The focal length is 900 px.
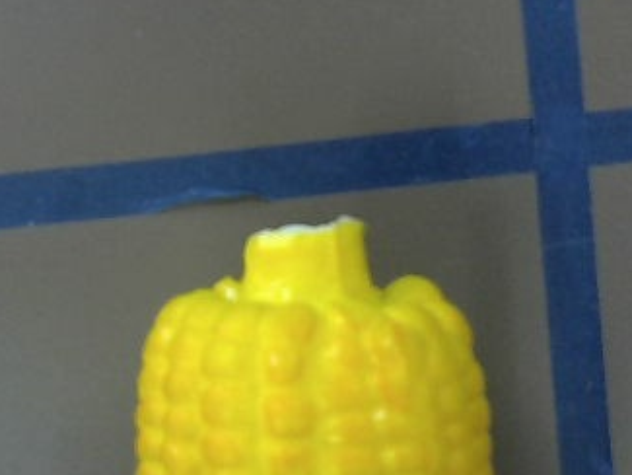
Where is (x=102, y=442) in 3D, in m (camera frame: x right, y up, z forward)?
(-0.040, -0.038, 0.164)

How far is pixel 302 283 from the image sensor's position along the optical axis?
128 mm

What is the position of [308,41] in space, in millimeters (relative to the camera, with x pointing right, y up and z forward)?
(-2, 35, 168)

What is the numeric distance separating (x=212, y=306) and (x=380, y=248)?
0.05m

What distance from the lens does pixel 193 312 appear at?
128 mm

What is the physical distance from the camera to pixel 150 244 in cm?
16.5

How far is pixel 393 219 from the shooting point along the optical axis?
0.17 m

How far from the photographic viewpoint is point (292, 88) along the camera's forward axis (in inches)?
6.61

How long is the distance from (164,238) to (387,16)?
57mm

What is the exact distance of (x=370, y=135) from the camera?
0.17 meters

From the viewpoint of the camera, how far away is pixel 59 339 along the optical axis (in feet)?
0.54

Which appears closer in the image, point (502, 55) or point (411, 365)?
point (411, 365)

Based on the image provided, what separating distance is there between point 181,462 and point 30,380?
0.169 ft

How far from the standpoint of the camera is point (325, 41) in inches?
6.64

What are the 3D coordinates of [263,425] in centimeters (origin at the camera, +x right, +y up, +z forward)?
(-0.7, -2.5, 12.0)

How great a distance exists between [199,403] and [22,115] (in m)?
0.07

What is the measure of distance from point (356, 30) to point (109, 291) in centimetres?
6.5

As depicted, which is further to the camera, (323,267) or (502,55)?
(502,55)

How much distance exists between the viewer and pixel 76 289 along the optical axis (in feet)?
0.54
